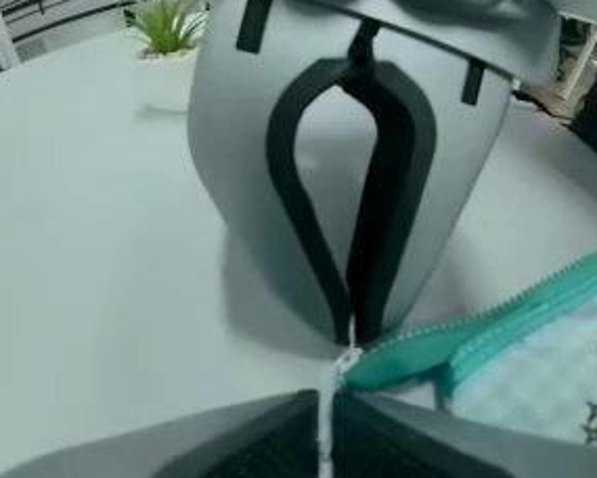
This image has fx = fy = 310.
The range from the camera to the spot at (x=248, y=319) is 4.9 inches.
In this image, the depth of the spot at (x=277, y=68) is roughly 3.5 inches.
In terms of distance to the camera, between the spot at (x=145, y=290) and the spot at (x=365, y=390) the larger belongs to the spot at (x=145, y=290).
